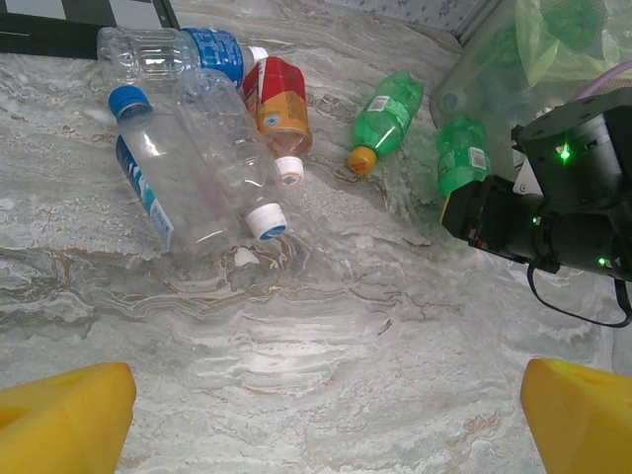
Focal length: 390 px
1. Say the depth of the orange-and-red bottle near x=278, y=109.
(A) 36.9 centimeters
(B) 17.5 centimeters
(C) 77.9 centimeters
A
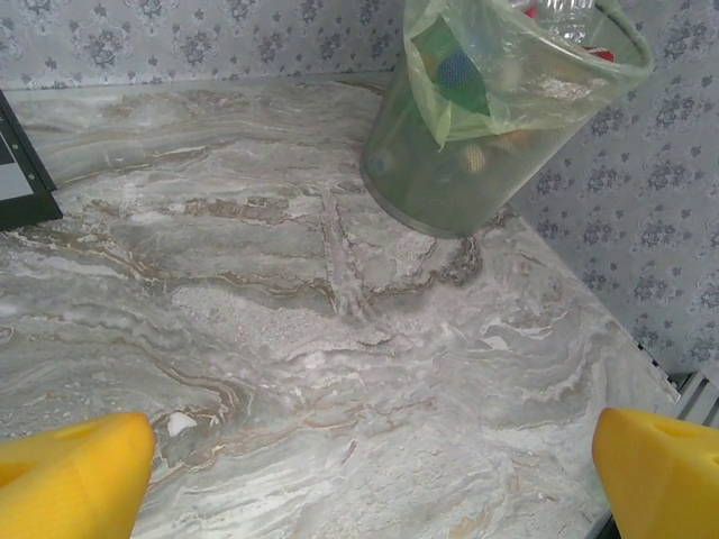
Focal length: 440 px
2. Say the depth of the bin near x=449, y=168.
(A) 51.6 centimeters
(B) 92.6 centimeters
A
